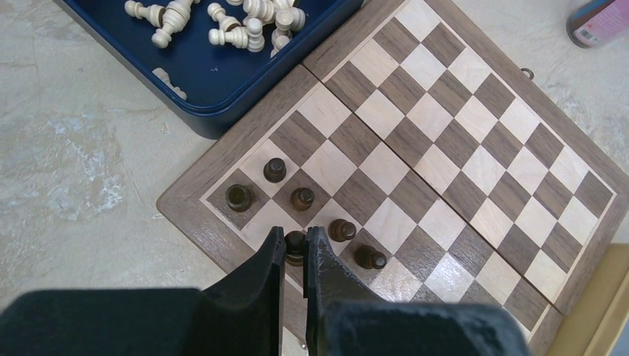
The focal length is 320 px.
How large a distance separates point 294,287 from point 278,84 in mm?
181

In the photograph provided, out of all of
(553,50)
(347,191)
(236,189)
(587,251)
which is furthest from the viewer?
(553,50)

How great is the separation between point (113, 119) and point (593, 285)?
1.295 ft

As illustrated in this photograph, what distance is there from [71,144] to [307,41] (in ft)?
0.589

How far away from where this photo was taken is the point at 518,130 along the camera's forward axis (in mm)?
267

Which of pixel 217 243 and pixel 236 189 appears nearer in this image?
pixel 236 189

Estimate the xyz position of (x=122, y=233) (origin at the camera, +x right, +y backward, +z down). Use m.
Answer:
(-0.136, -0.219, 0.036)

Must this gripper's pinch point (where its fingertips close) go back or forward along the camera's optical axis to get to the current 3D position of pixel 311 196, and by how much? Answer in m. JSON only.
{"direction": "forward", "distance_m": 0.058}

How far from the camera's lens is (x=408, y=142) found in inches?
9.61

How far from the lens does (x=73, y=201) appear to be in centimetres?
21.6

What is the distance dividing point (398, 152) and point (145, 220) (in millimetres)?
190

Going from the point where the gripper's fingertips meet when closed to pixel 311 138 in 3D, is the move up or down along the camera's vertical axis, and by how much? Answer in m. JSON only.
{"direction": "up", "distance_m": 0.056}

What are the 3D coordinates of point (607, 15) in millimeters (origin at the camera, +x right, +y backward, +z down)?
(267, -293, -153)

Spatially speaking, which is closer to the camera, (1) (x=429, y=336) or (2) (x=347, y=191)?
(1) (x=429, y=336)

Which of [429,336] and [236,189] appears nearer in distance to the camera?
[429,336]

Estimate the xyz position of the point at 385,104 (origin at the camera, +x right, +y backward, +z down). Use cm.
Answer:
(5.1, -24.5, -5.9)

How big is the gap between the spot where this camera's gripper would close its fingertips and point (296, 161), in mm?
86

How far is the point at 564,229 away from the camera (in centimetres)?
26.1

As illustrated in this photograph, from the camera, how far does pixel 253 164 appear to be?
0.219m

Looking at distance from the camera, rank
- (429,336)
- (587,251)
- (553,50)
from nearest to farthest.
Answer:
(429,336) → (587,251) → (553,50)

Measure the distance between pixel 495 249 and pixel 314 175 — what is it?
15.3cm

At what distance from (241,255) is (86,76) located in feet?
0.569

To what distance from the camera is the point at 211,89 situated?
242mm

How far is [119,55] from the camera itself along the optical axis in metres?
0.195

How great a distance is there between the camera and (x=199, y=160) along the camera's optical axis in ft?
0.697

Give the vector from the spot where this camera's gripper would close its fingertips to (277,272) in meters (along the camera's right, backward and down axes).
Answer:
(-0.004, 0.056, 0.001)

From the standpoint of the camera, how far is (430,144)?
24.8cm
